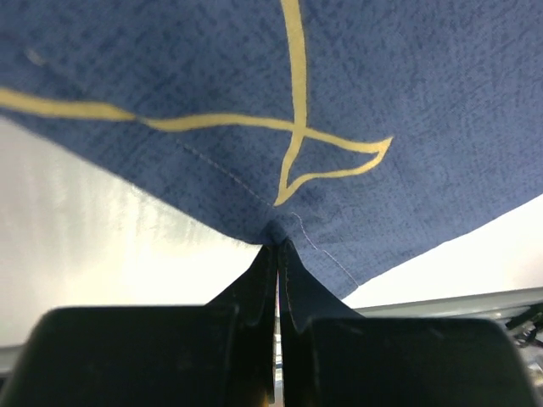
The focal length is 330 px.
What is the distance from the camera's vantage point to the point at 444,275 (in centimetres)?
23.6

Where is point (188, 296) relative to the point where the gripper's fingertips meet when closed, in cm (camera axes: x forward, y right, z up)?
(2.0, -4.5, -2.8)

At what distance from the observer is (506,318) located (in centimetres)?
39.0

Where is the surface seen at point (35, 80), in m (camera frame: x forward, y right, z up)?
(0.082, -0.060, 0.031)

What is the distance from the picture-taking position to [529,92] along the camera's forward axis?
123 millimetres

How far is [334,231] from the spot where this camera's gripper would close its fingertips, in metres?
0.03

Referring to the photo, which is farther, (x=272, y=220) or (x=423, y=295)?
(x=423, y=295)

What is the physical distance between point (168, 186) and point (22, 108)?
1.77 inches

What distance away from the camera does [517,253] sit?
9.41 inches

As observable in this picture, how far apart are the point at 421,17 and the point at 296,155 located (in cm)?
5.7

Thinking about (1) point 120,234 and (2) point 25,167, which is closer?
(2) point 25,167

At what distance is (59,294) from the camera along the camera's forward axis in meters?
0.14

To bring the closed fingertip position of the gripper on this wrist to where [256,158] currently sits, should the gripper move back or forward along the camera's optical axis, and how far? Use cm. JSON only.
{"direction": "back", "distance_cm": 3.1}

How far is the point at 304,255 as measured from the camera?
0.540 feet

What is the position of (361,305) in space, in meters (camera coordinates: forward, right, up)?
(0.241, 0.063, -0.074)

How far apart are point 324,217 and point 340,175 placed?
2.3 centimetres

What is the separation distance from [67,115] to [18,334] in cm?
13.1

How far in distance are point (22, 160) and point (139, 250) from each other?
5.4 cm

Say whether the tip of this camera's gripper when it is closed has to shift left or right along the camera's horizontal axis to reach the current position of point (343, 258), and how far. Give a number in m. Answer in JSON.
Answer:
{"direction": "right", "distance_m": 0.035}

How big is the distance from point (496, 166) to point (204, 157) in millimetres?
130

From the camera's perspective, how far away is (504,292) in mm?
314

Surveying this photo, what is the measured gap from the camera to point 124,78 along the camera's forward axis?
0.287ft

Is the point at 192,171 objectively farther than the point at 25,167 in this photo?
Yes

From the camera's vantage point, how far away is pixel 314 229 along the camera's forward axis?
0.15 meters

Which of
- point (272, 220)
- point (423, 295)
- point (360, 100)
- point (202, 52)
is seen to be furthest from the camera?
point (423, 295)

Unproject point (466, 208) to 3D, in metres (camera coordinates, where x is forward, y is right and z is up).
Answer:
(0.168, 0.097, -0.002)

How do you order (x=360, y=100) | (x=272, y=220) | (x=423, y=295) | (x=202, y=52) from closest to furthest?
(x=202, y=52) < (x=360, y=100) < (x=272, y=220) < (x=423, y=295)
